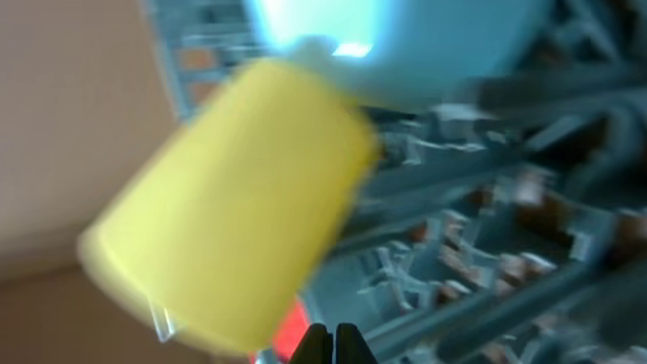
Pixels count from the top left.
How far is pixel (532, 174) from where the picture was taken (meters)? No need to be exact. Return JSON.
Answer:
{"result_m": 0.17}
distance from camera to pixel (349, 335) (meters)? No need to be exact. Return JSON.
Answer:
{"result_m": 0.08}
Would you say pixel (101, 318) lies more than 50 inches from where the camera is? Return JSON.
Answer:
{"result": false}
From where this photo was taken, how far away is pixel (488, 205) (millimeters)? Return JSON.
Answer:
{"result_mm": 188}
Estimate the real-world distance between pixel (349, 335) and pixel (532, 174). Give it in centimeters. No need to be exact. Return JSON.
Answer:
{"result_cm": 12}
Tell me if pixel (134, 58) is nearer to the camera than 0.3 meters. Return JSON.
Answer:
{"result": false}
